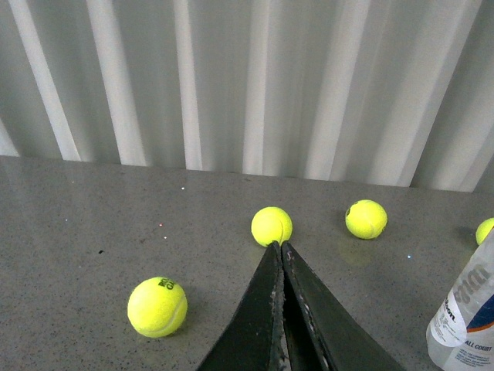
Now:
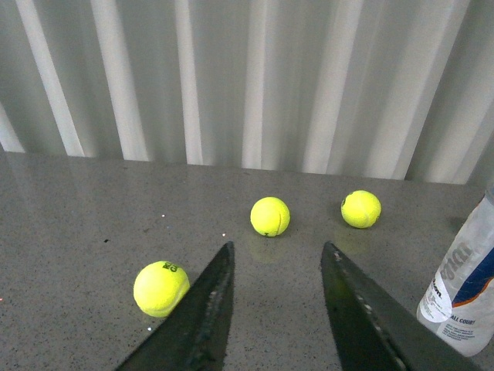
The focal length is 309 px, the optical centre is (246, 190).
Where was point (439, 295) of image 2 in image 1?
[452, 318]
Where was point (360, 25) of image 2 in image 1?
[367, 28]
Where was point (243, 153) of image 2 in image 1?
[244, 158]
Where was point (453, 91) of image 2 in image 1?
[462, 96]
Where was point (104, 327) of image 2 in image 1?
[96, 347]
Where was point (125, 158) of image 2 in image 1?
[122, 162]
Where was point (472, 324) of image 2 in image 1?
[488, 350]
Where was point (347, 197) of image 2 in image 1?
[352, 207]
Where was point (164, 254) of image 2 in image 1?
[161, 267]
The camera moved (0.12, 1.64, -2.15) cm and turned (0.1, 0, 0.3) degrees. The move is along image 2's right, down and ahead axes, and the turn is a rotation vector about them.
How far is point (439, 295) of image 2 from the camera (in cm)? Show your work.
Same point in image 1: (452, 318)
Lens distortion: small
With the camera's turn undone = (452, 318) rotated by (-0.1, 0, -0.3) degrees = (453, 318)
Disparity in y = 318 − 295 = 23 px
Pixels from centre = 318 − 190 = 128 px
Depth = (focal length × move down − pixels from centre × move ahead) / disparity = (309 × 1.64 − 128 × (-2.15)) / 23 = (506.76 − (-275.2)) / 23 = 781.96 / 23 = 34.0 cm
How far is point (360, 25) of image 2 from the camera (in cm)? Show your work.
Same point in image 1: (367, 28)
Lens distortion: small
With the camera's turn undone = (367, 28) rotated by (-0.1, 0, -0.3) degrees = (366, 28)
Disparity in x = 366 − 360 = 6 px, too small to triangulate
Depth by eye ≈ 57.0 cm
